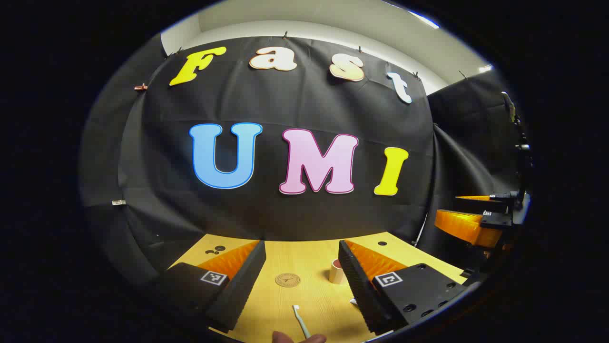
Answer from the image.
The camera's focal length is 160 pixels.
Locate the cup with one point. [337, 272]
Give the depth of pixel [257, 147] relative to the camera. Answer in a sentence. In this image, the depth of pixel [257, 147] is roughly 23.9 inches.
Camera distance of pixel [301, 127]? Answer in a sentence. The photo places pixel [301, 127] at a depth of 25.0 inches.
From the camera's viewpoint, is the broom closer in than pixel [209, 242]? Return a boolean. I can't see the broom here.
